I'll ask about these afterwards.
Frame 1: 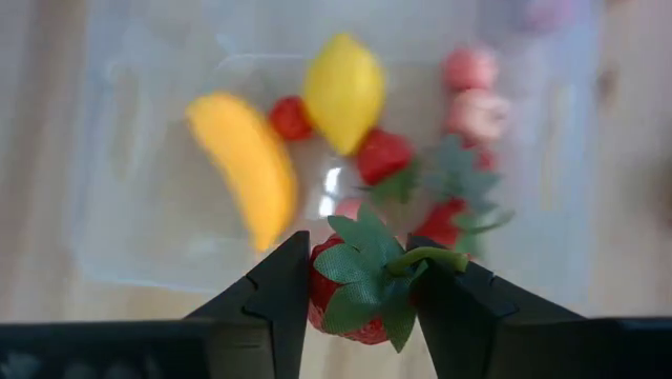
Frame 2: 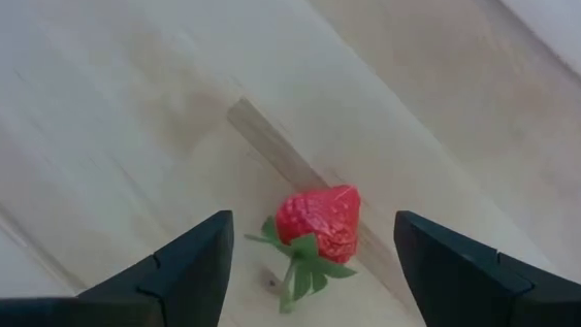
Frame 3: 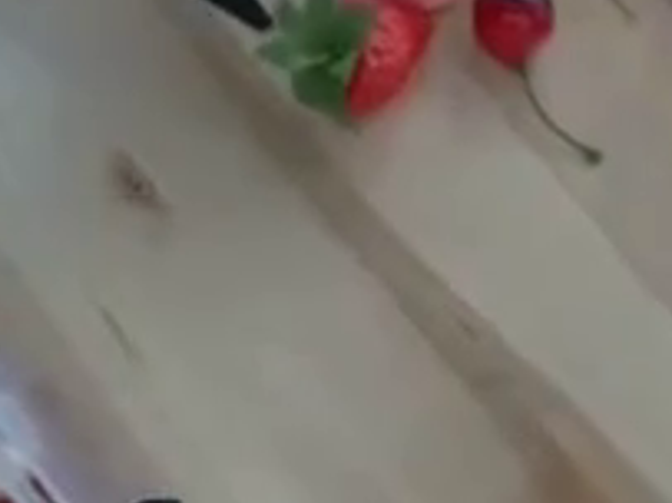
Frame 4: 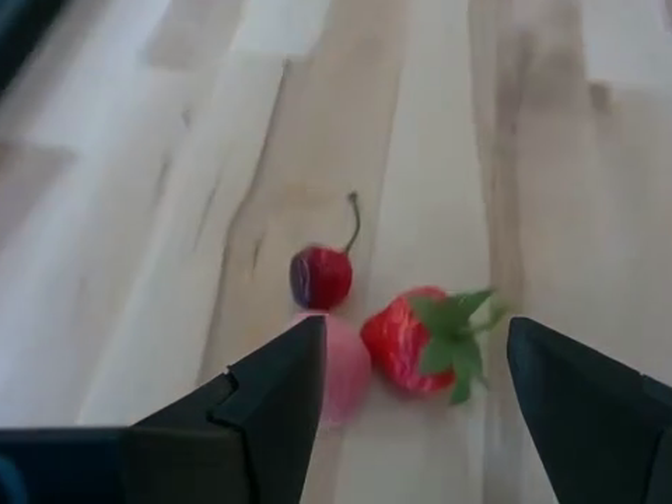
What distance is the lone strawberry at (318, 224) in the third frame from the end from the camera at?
~5 inches.
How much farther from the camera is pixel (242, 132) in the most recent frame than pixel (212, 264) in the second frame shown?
5 inches.
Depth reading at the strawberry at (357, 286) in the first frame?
~3 inches.
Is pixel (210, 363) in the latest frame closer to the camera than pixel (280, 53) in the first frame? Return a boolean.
True
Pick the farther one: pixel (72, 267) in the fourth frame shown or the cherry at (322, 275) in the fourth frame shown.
Pixel (72, 267) in the fourth frame shown.
